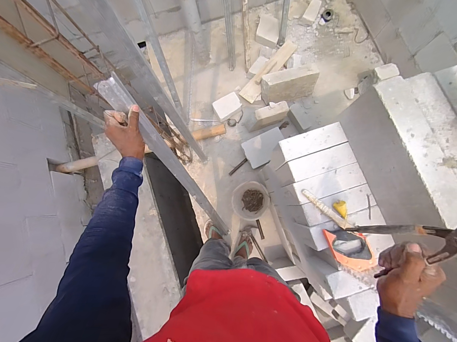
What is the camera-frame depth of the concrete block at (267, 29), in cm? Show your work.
Edges: (272, 16), (264, 45)
Physical size parallel to the image plane ≈ 24.0 cm
Size in the image = sqrt((272 - 264)^2 + (45 - 16)^2) = 30 px
Focal length ≈ 200 px
Depth = focal length * physical size / size in the image = 200 * 24.0 / 30 = 160.0 cm
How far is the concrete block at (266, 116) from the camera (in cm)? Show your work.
Edges: (244, 124), (288, 107)
Physical size parallel to the image plane ≈ 33.4 cm
Size in the image = sqrt((288 - 244)^2 + (124 - 107)^2) = 47 px
Depth = focal length * physical size / size in the image = 200 * 33.4 / 47 = 142.1 cm
